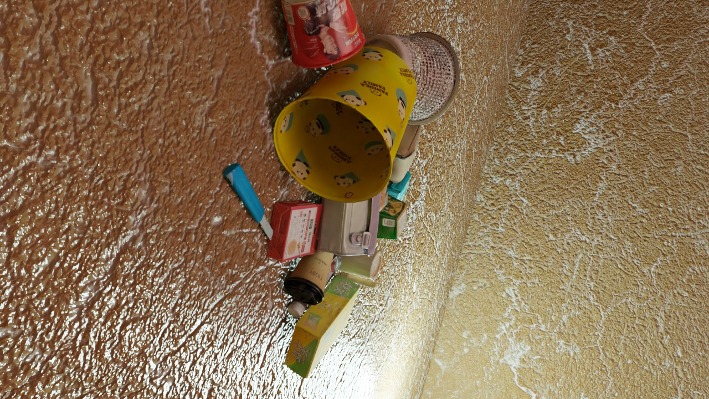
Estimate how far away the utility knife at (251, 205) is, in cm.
91.5
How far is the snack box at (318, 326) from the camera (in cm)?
123.2
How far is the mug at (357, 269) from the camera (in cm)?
136.1
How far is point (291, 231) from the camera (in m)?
1.030
